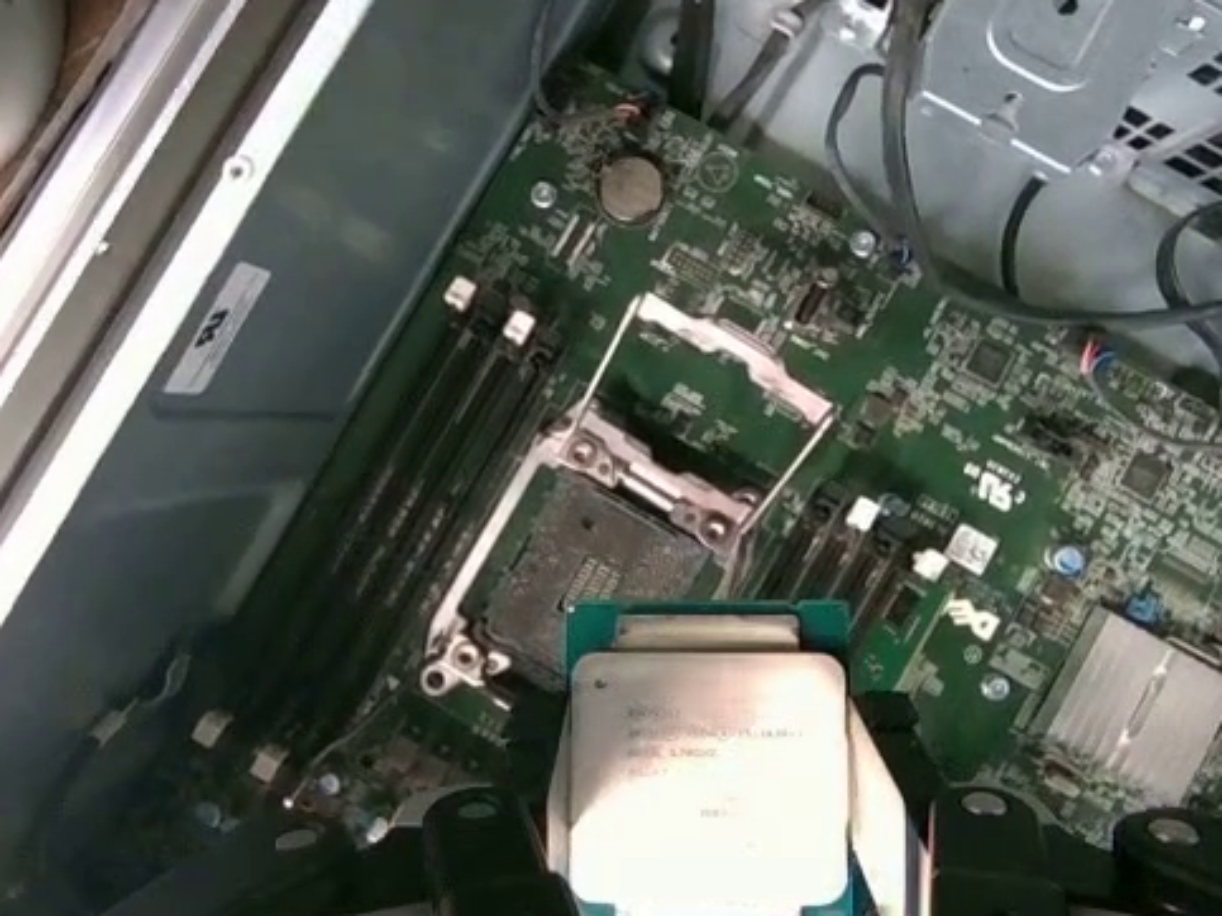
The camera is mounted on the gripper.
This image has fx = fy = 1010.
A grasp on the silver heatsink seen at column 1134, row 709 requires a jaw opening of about 47 millimetres.
